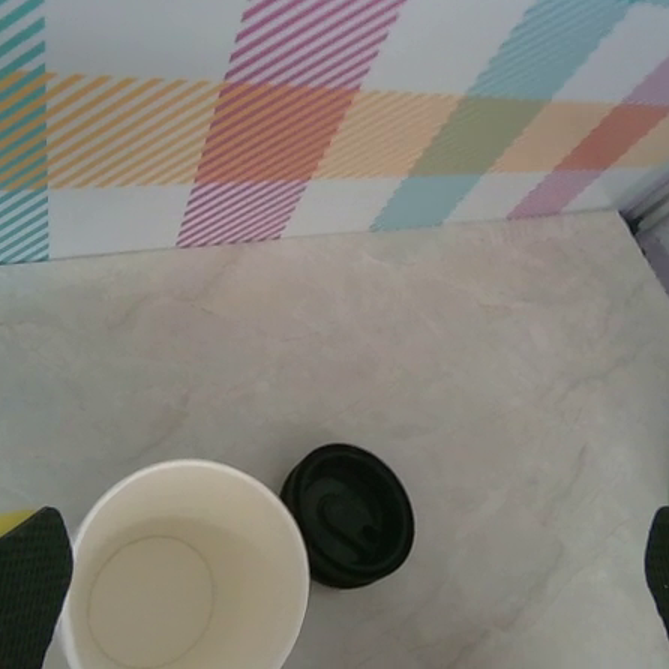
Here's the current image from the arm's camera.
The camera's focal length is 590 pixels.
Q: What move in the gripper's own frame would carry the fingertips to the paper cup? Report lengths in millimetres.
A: Left 84 millimeters, down 187 millimeters, forward 145 millimeters.
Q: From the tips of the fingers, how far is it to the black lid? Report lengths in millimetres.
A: About 313 millimeters.
